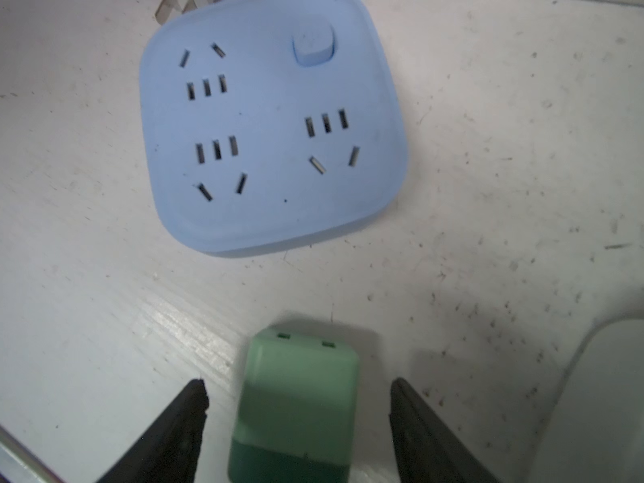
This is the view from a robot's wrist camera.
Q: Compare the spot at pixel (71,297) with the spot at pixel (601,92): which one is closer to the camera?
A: the spot at pixel (71,297)
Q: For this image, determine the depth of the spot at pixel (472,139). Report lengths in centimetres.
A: 13.4 cm
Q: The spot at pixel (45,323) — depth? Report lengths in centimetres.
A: 11.5 cm
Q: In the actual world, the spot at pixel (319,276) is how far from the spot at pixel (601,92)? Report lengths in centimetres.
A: 15.6 cm
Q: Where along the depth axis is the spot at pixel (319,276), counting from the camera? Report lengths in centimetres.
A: 12.3 cm
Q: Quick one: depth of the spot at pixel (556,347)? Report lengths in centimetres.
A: 12.3 cm
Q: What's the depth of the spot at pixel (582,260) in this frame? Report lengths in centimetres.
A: 12.9 cm
